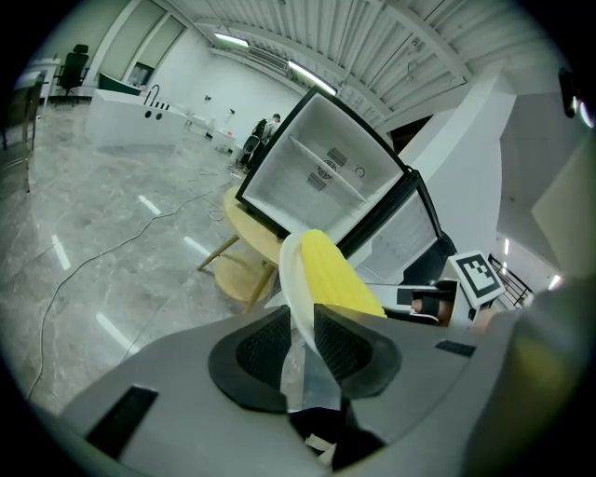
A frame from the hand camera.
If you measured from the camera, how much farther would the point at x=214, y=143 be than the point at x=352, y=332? 281.1 centimeters
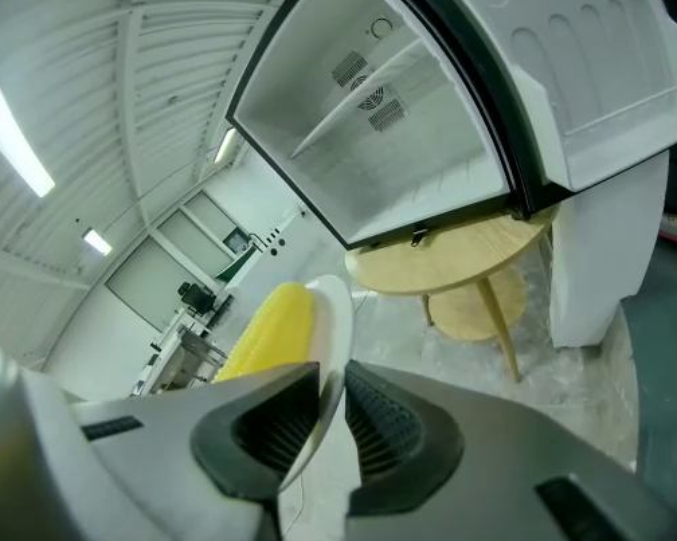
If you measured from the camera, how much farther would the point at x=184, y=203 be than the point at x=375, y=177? 370.1 centimeters
